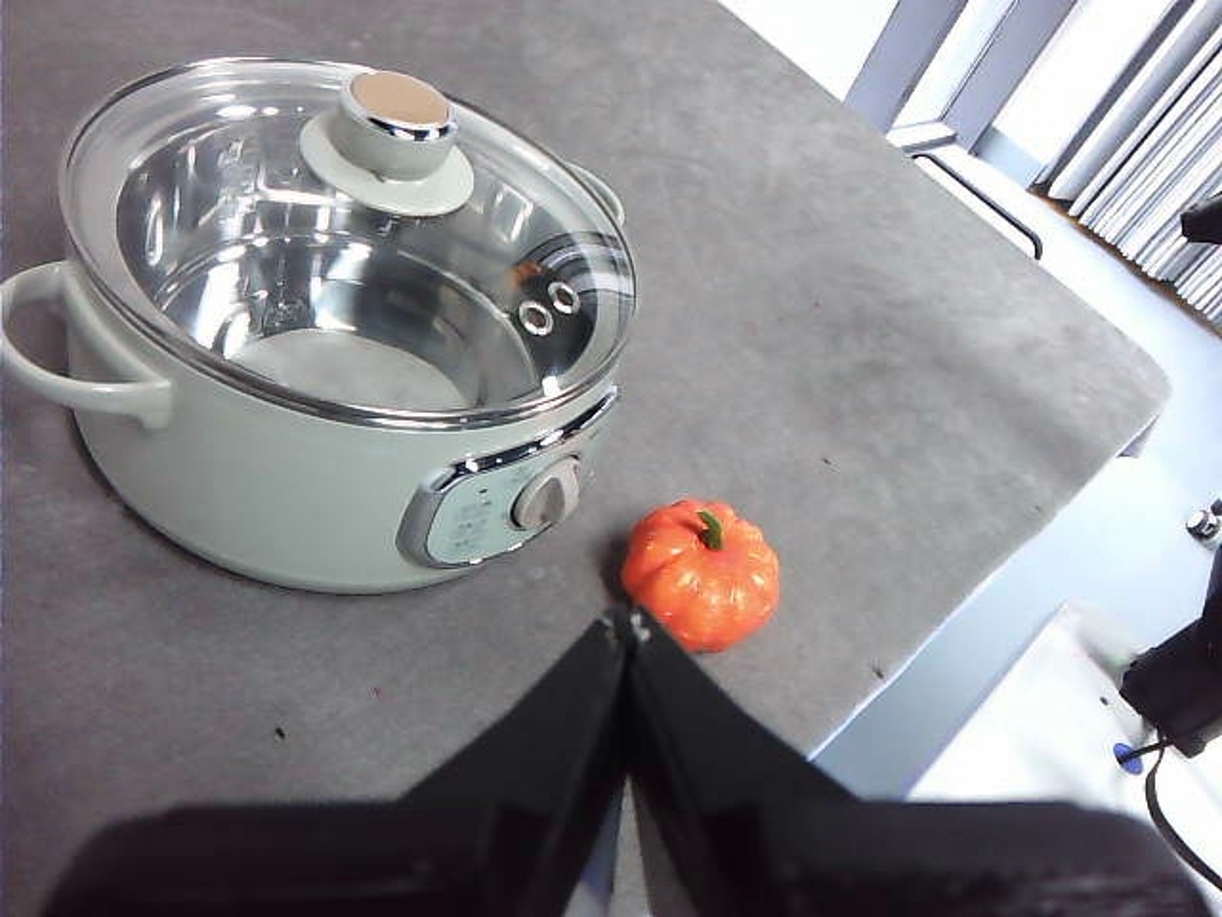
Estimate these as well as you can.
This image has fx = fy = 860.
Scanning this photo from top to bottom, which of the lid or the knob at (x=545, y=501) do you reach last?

the knob

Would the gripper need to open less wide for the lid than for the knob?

no

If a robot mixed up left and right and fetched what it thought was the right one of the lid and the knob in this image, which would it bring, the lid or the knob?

the lid

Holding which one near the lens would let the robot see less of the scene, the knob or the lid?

the lid

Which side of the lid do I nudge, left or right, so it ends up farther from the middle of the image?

right

